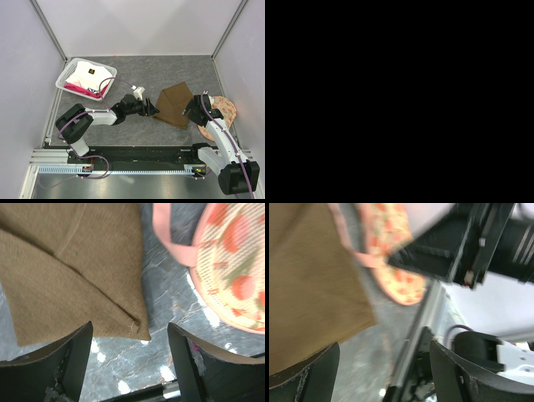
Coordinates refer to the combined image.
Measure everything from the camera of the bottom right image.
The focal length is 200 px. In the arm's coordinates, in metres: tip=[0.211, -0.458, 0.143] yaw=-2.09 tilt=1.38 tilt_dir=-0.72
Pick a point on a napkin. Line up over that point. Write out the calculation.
Napkin: pixel (284, 287)
Spot straight below the gripper: (304, 369)
Offset right in the picture ≈ -0.045 m
Offset up in the picture ≈ 0.092 m
Picture right, in the arm's axes = (cos(yaw), sin(yaw)) = (cos(-2.09), sin(-2.09)) = (-0.496, -0.868)
Picture up, in the arm's axes = (-sin(yaw), cos(yaw)) = (0.868, -0.496)
Move = offset right × picture right + offset up × picture up = -0.045 × (-0.496, -0.868) + 0.092 × (0.868, -0.496) = (0.102, -0.007) m
Goal = tip + move = (0.211, -0.458) + (0.102, -0.007) = (0.313, -0.465) m
Distance to move = √(0.102² + (-0.007)²) = 0.102 m
Lined up before the move (within 0.02 m)? 0.102 ≥ 0.02, so no
